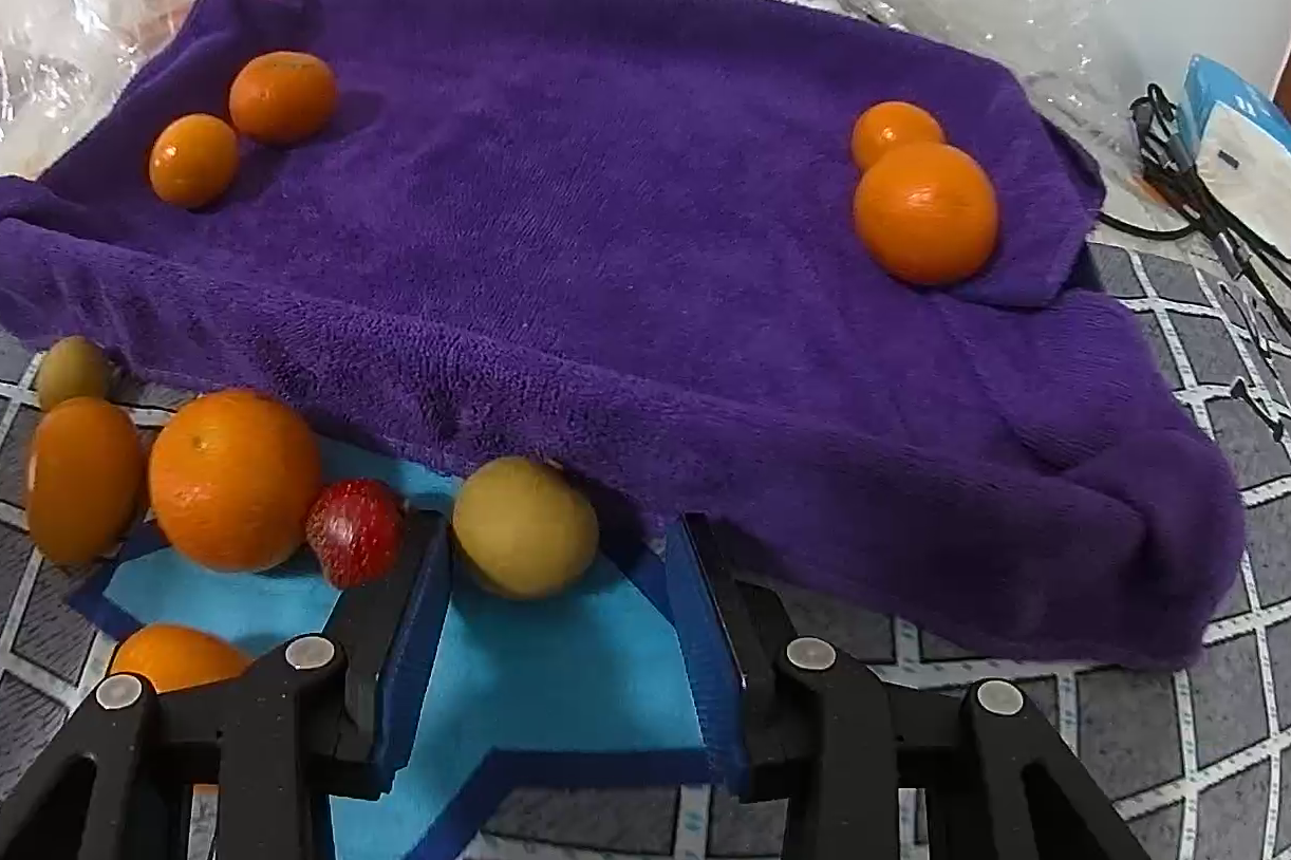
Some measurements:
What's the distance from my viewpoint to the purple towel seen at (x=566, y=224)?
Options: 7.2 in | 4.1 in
7.2 in

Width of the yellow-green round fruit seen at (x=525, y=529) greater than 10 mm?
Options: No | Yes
Yes

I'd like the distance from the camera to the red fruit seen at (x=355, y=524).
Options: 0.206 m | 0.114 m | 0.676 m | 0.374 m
0.114 m

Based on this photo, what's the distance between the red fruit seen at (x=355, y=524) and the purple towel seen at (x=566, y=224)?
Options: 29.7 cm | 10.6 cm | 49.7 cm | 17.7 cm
10.6 cm

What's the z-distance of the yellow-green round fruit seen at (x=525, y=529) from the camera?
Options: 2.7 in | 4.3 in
4.3 in

